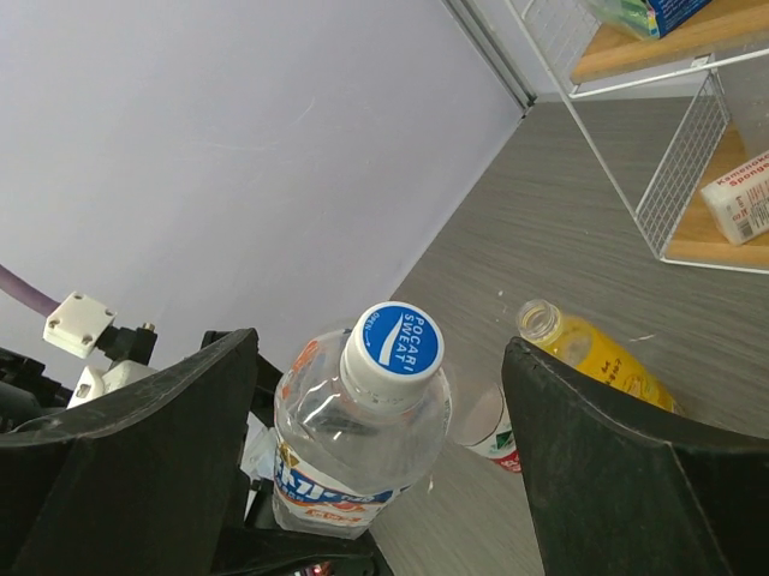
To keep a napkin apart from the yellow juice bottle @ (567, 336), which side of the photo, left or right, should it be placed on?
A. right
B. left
B. left
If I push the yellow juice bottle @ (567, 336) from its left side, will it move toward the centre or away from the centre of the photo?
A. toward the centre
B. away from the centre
B. away from the centre
